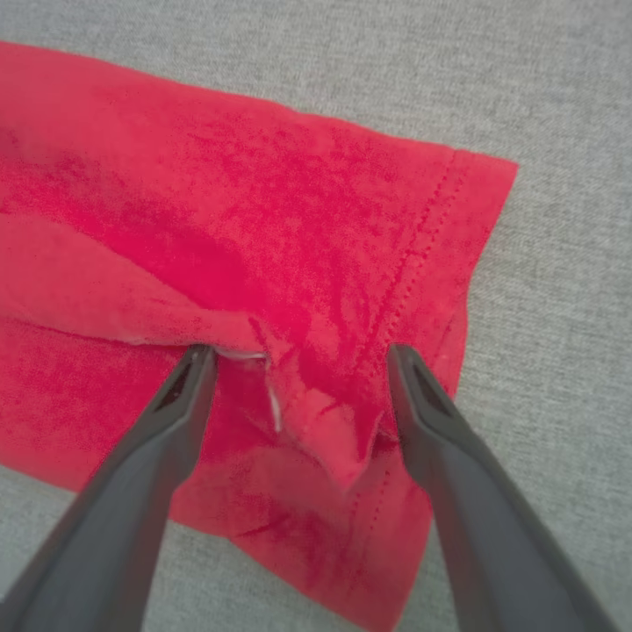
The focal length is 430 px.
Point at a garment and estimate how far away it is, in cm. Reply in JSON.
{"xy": [115, 213], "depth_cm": 14.3}
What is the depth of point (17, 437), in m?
0.14
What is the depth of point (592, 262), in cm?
12.0
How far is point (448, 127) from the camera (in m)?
0.14
